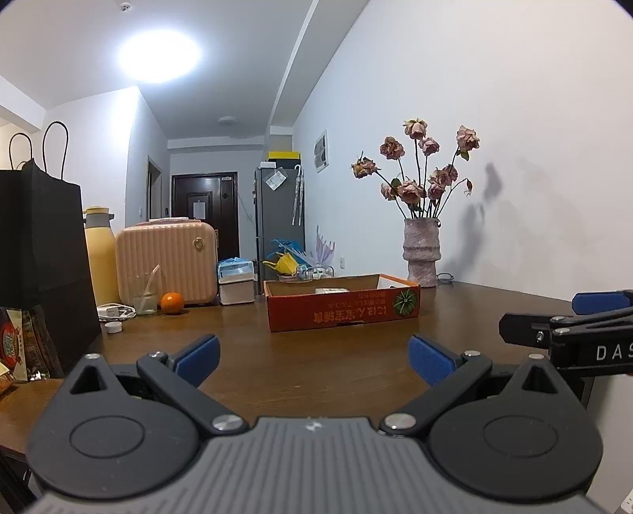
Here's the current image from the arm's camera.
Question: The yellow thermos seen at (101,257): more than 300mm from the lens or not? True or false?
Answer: True.

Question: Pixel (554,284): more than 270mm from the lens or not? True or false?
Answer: True.

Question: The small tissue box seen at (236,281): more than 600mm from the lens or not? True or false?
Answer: True.

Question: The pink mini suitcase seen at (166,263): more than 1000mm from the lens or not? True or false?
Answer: False.

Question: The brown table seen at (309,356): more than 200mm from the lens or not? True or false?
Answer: True.

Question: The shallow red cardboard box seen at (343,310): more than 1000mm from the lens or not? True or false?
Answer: False.

